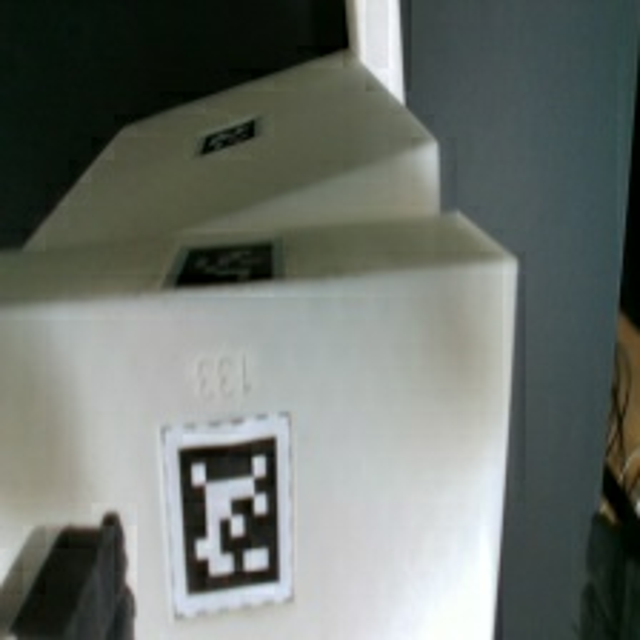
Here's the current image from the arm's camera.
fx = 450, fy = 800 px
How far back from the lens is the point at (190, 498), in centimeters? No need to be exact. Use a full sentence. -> The point at (190, 498) lies at roughly 10 centimeters from the camera.
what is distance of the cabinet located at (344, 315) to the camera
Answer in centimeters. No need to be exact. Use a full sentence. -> Measured from the camera, the cabinet located at (344, 315) is 9 centimeters away.
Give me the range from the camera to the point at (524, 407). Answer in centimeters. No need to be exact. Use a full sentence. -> Measured from the camera, the point at (524, 407) is 31 centimeters away.
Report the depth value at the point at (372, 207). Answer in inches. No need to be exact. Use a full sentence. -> Seen from the camera, the point at (372, 207) lies at a depth of 5 inches.
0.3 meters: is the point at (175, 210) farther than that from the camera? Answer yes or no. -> no
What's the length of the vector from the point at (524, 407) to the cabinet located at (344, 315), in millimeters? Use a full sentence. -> From the point at (524, 407) to the cabinet located at (344, 315) it is 257 millimeters.
